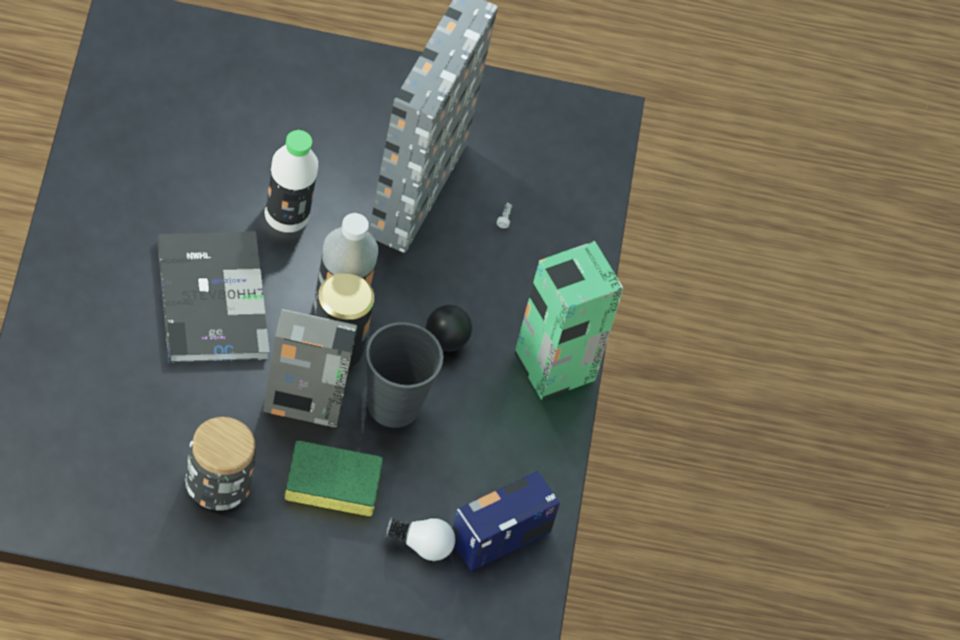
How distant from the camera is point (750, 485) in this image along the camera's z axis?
16.914 feet

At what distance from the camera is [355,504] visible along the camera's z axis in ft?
13.549

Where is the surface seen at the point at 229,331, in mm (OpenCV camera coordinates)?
(-303, 14, 4241)

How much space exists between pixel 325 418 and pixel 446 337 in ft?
0.595

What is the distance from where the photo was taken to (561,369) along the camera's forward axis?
13.859 feet

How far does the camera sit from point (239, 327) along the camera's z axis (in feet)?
13.931

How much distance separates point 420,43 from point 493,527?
1592mm

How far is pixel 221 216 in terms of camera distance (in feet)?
14.277

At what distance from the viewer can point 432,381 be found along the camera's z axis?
13.584 feet

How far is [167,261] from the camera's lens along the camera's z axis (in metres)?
4.284

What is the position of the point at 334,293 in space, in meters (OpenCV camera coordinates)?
(-0.173, -0.031, 4.166)

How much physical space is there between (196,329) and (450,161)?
0.402 meters

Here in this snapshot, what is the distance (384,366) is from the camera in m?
4.218

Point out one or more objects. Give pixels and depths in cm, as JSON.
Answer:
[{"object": "book", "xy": [212, 297], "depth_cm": 426.4}, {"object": "sponge", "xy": [333, 478], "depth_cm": 413.6}]

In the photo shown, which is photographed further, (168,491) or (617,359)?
(617,359)

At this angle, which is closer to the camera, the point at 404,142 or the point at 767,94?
the point at 404,142

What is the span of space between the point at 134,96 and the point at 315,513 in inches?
25.07

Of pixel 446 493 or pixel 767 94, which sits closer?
pixel 446 493
